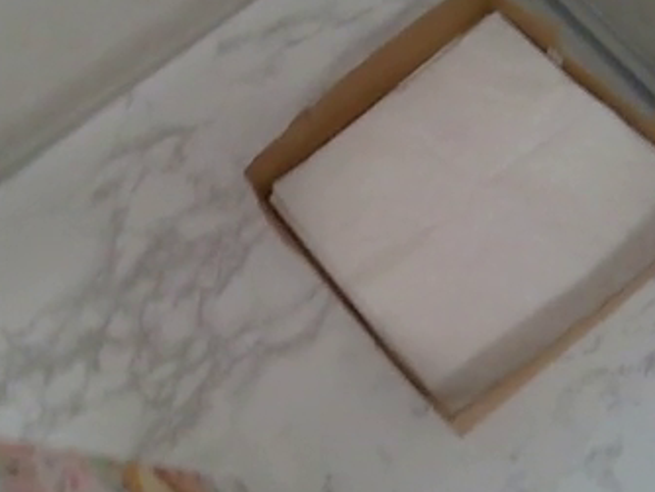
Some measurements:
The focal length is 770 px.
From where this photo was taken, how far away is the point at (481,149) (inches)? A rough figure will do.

20 in from the camera.

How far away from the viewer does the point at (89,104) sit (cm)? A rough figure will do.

It's about 62 cm away.

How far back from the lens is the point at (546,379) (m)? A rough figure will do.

About 0.46 m from the camera.

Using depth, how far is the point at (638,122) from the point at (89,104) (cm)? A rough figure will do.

Best guess: 41 cm.

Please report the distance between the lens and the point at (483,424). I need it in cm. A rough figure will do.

About 46 cm from the camera.

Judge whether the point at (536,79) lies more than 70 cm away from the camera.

Nope.

